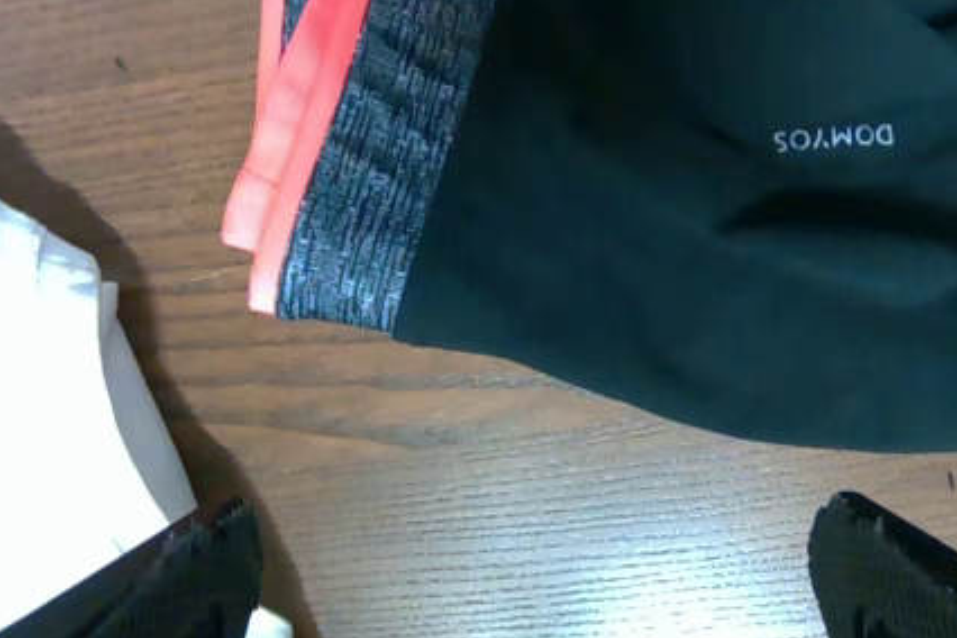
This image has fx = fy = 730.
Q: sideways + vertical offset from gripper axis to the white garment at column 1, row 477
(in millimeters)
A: left: 160 millimeters; down: 78 millimeters
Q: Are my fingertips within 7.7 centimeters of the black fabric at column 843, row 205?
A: no
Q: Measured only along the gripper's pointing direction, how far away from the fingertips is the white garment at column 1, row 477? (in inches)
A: 3.8 inches
